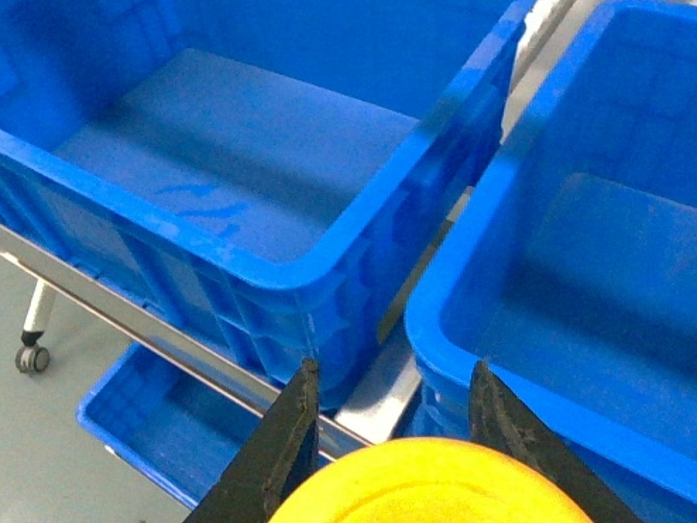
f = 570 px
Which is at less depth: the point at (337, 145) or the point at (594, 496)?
The point at (594, 496) sits closer.
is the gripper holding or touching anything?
there's a rounded yellow-orange thing by the black fingers, but i can't tell if it's being held or is part of the gripper.
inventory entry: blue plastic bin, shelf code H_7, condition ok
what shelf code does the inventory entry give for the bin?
the shelf code is H_7.
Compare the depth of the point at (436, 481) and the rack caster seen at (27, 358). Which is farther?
Looks like the rack caster seen at (27, 358).
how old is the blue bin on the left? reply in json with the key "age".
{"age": "can't tell from the photo"}
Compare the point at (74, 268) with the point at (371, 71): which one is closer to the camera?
The point at (74, 268) sits closer.
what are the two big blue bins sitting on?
a metal rack
